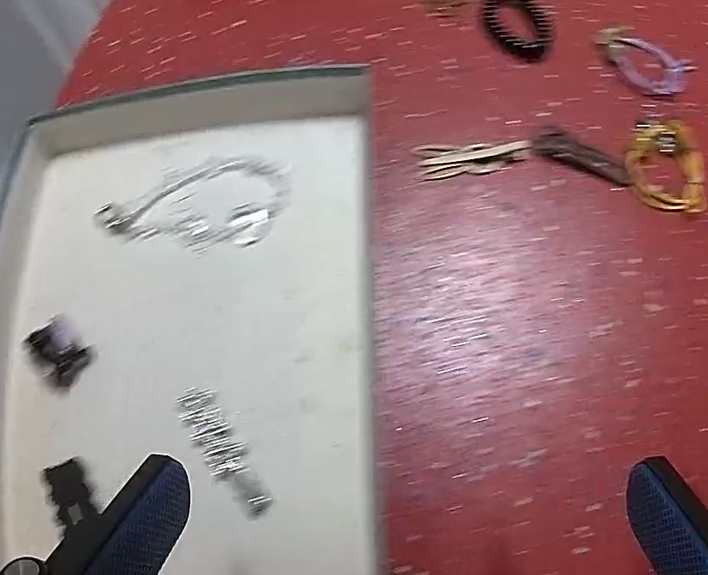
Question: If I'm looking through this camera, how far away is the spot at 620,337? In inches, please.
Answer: approximately 8.9 inches

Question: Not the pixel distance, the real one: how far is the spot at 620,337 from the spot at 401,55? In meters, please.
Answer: approximately 0.200 meters

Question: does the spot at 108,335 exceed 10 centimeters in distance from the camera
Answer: yes

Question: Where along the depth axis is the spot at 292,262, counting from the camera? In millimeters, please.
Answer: approximately 249 millimeters

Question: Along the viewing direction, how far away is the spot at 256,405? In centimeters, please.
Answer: approximately 22.7 centimeters

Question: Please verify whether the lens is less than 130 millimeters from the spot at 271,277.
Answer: no

